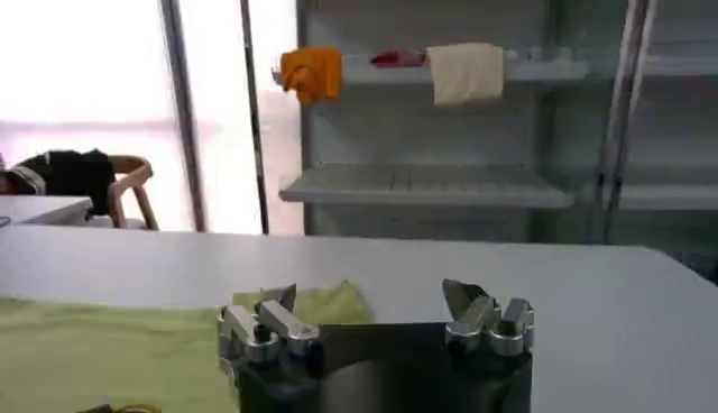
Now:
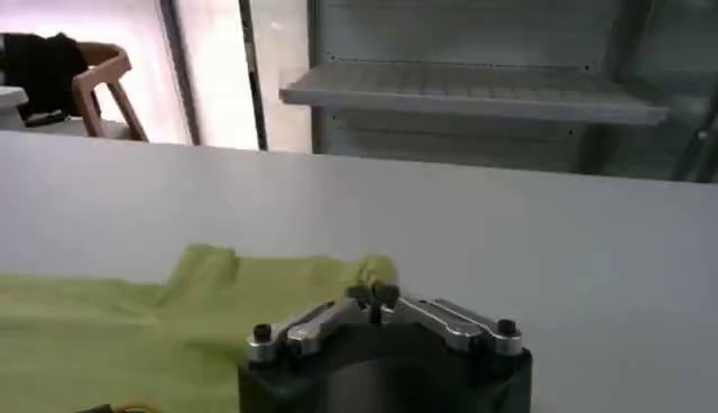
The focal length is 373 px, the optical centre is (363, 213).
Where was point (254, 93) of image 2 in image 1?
[260, 193]
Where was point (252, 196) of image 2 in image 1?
[271, 261]
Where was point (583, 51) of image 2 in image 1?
[517, 152]
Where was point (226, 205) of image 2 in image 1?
[255, 266]
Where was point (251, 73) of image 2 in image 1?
[259, 177]
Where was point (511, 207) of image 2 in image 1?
[428, 261]
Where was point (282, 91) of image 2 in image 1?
[281, 192]
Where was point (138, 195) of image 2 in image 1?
[199, 263]
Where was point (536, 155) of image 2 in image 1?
[493, 235]
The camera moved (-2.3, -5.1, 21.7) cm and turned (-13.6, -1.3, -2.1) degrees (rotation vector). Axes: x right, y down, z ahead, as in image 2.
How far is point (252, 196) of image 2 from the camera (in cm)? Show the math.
In image 1: (271, 261)
Lens distortion: small
With the camera's turn undone = (271, 261) rotated by (13.6, 1.3, 2.1) degrees = (280, 169)
Parallax in x = 280 - 252 = 28 px
Pixels from centre = 280 - 363 = -83 px
Depth = (focal length × move right - pixels from centre × move ahead) / parallax = (373 × (-2.3) - (-83) × 21.7) / 28 = (-857.9 - (-1801.1)) / 28 = 943.2 / 28 = 33.7 cm
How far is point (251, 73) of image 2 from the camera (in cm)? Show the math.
In image 1: (259, 177)
Lens distortion: small
With the camera's turn undone = (259, 177) rotated by (13.6, 1.3, 2.1) degrees = (266, 80)
Parallax in x = 266 - 251 = 15 px
Pixels from centre = 266 - 363 = -97 px
Depth = (focal length × move right - pixels from centre × move ahead) / parallax = (373 × (-2.3) - (-97) × 21.7) / 15 = (-857.9 - (-2104.9)) / 15 = 1247 / 15 = 83.1 cm
